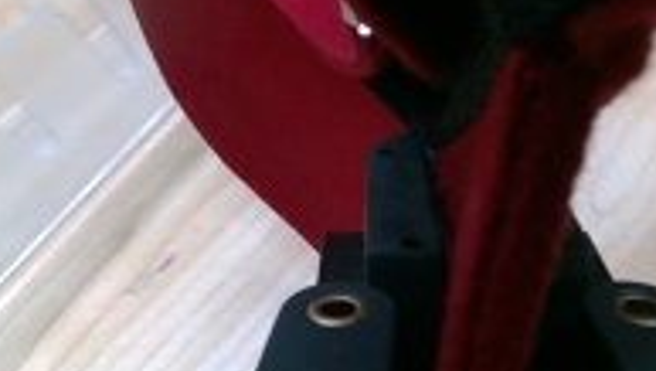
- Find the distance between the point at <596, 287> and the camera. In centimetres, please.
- Close to 7.7 cm.
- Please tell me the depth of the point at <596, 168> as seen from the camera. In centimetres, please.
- 22.1 cm or so.
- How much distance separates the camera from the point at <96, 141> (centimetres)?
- It's 26.1 cm away.
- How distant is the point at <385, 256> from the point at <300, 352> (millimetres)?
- My estimate is 17 mm.
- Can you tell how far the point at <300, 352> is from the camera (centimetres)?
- The depth is 6.7 cm.
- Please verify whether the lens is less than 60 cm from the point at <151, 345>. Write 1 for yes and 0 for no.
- 1
